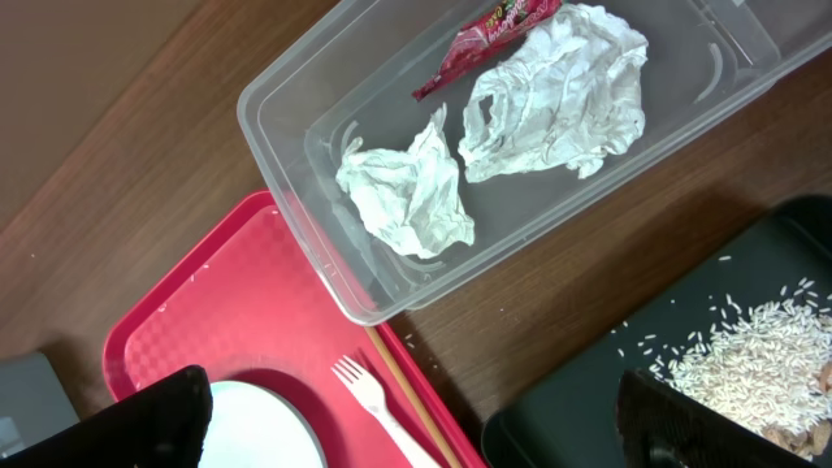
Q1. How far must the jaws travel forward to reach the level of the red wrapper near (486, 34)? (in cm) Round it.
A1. ~28 centimeters.

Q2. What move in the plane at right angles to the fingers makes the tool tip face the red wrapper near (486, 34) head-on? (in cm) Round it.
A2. 5 centimeters to the right; 8 centimeters up.

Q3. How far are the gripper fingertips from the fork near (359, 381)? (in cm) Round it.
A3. ~29 centimeters.

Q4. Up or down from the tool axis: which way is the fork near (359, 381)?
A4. Down.

